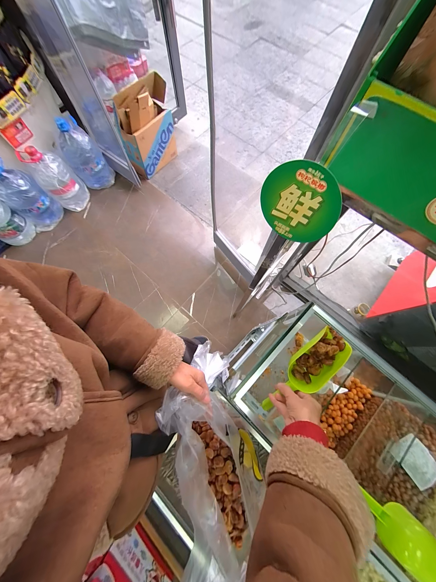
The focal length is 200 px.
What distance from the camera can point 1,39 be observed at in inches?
39.57

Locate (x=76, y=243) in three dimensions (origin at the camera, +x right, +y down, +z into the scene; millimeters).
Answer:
(-1020, -340, 1431)

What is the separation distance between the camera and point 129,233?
147.3 centimetres

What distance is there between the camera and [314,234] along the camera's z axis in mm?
249

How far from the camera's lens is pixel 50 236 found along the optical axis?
1.444m

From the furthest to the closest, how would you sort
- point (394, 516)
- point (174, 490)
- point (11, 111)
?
point (11, 111) > point (174, 490) > point (394, 516)

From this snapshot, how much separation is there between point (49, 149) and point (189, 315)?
1432mm

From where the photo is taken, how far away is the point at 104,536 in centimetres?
28.6

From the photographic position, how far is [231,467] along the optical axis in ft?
1.535

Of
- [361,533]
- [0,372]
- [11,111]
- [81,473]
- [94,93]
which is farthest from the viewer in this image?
[94,93]

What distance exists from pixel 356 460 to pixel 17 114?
2.020 m

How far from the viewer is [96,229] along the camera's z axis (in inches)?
57.44

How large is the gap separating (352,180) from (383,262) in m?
1.567

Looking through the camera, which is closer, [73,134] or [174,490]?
[174,490]

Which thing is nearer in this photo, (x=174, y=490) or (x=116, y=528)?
(x=116, y=528)

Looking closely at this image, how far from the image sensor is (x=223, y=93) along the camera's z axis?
74.33 inches

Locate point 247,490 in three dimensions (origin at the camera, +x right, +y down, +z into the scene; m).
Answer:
(0.059, 0.401, 0.399)

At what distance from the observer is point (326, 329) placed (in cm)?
43.5

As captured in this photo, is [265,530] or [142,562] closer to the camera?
[265,530]

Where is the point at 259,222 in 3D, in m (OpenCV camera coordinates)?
(0.316, -0.523, 1.518)

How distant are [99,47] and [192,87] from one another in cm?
82.8

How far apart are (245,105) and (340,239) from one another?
4.709 feet

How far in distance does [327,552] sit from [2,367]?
31.1 centimetres
